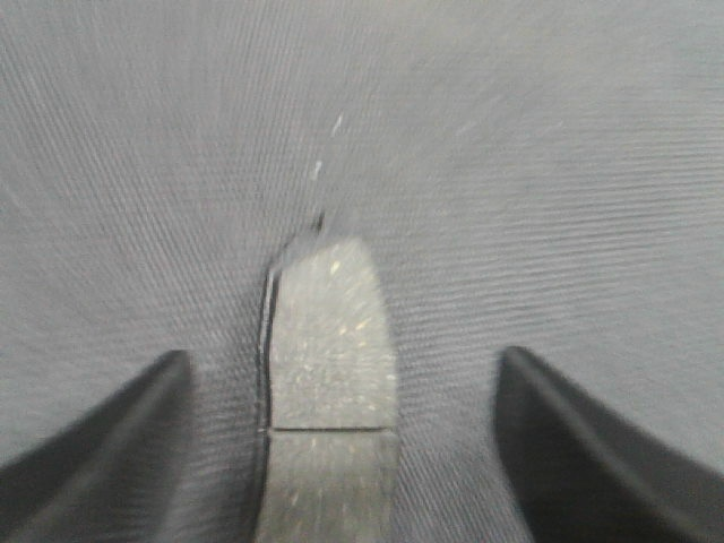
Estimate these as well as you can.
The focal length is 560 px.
**Distance of pixel (x=466, y=376) from the lens (inches)?**
7.1

**How much distance separates the camera from pixel (x=235, y=239) (inches)?**
6.6

**I'd like the distance from the camera to pixel (x=59, y=339). Answer in inches.**
5.9

**Kindly provide the distance between pixel (x=466, y=376) and pixel (x=286, y=45). Answer in inches.**
4.8

**Figure out whether pixel (x=286, y=45) or pixel (x=596, y=110) is nearer the camera.**
pixel (x=286, y=45)

**Length of the straight line joining pixel (x=89, y=52) and pixel (x=59, y=339) (inches)?**
3.3

**Give me the depth of pixel (x=550, y=178). Answer in inches.**
7.9

**How much distance lies between pixel (x=596, y=110) and pixel (x=235, y=239), point to point (inches)?**
5.6

